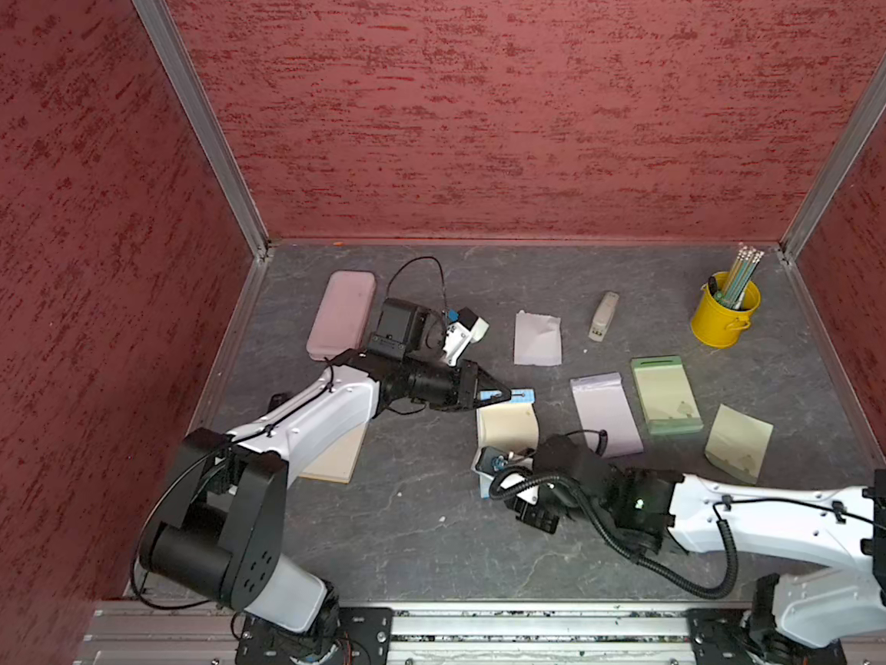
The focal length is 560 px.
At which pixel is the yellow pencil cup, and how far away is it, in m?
(715, 324), 1.018 m
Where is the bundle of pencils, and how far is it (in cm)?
(745, 260), 97.9 cm
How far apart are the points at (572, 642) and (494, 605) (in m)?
0.116
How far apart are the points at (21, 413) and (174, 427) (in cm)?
33.0
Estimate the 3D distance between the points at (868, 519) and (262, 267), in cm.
117.0
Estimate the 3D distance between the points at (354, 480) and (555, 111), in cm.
72.2
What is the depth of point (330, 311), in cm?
109.1
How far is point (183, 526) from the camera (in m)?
0.450
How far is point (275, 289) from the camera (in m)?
1.156
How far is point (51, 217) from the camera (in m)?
0.692
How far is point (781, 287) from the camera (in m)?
1.185
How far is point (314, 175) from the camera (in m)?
1.130
